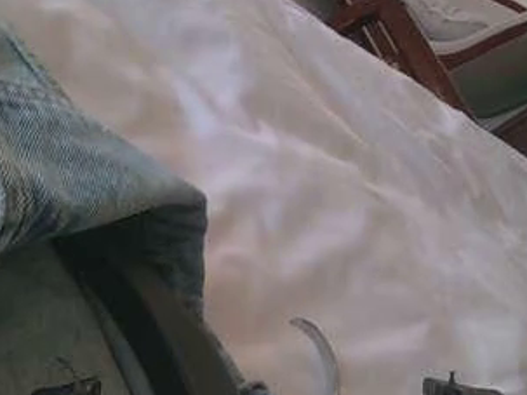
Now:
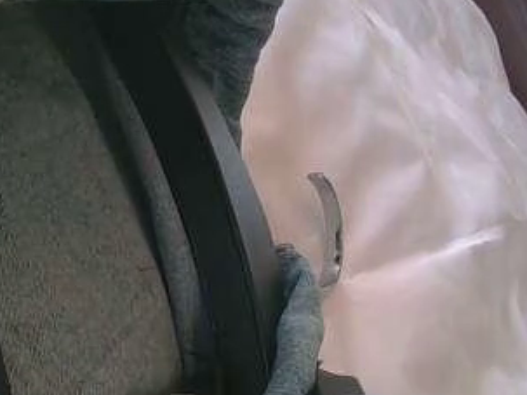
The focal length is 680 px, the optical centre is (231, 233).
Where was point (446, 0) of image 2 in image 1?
[480, 159]
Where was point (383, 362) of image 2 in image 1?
out of view
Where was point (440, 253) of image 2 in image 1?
out of view
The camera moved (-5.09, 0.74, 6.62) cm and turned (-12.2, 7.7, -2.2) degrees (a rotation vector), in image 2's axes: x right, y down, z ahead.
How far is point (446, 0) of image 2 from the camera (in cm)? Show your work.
Same point in image 1: (480, 159)
Lens distortion: small
With the camera's turn undone = (480, 159) rotated by (12.2, -7.7, 2.2) degrees = (394, 21)
Shift in x = 394 − 446 = -52 px
Pixels from centre = 394 − 231 = 163 px
Depth = (focal length × move right − pixels from centre × move ahead) / shift = (680 × (-5.09) − 163 × 6.62) / (-52) = (-3461.2 − 1079.06) / (-52) = -4540.26 / (-52) = 87.3 cm
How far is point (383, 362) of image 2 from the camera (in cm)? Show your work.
Same point in image 1: out of view, so can't triangulate
Estimated depth ≈ 29.9 cm
